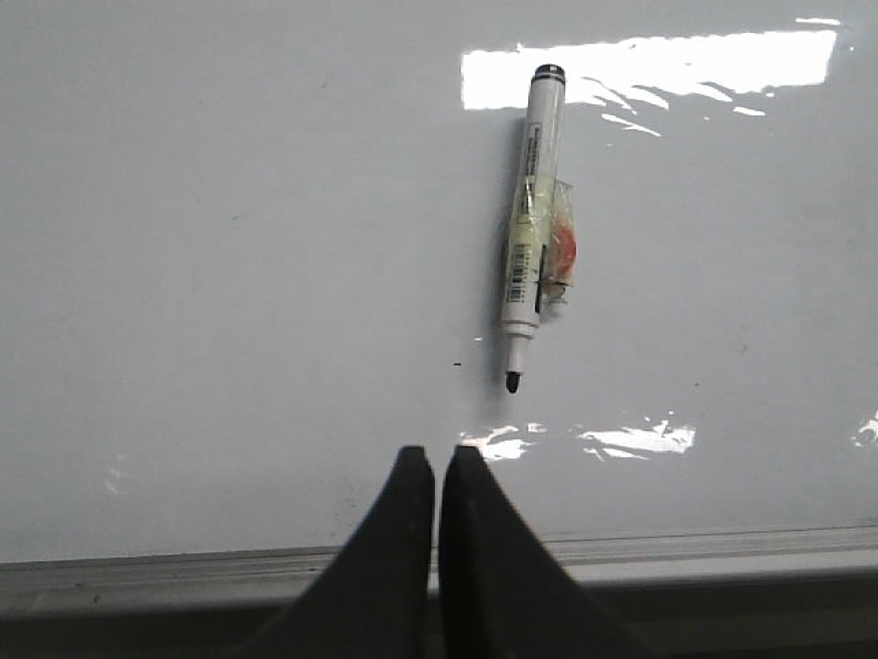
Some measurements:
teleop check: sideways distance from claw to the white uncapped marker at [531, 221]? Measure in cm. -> right: 3.8 centimetres
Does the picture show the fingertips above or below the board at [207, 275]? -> below
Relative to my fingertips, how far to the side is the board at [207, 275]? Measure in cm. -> left: 9.2 centimetres
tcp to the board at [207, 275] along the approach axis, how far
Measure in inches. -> 6.6 inches
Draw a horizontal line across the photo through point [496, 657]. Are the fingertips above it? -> yes
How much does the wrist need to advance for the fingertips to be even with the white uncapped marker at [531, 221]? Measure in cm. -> 16.0 centimetres
